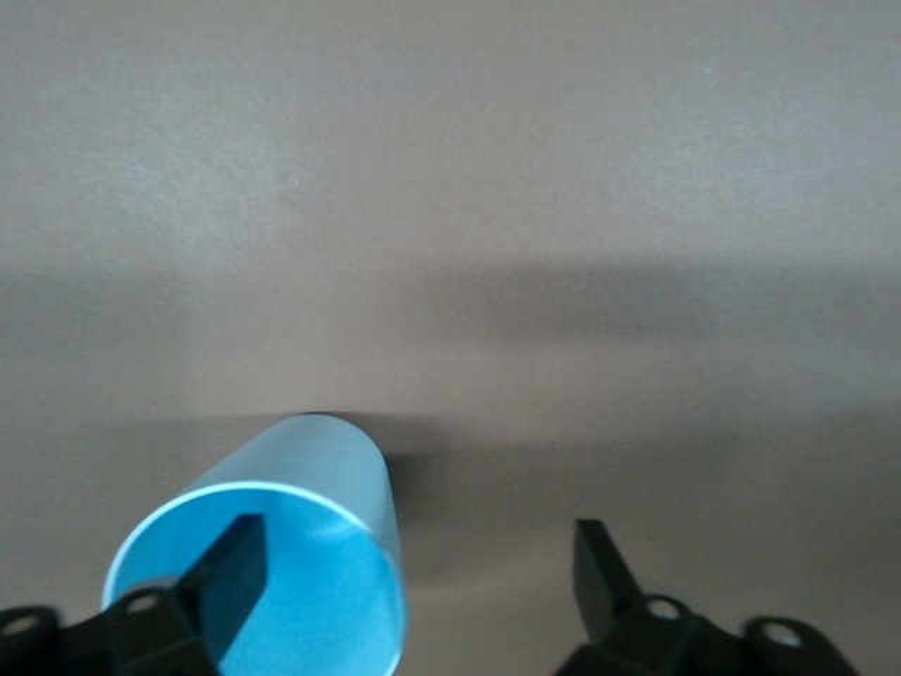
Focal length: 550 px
Prompt: The blue cup: nearer than 7.6 centimeters to the end effector's fingertips? Reply YES or NO.
Response: YES

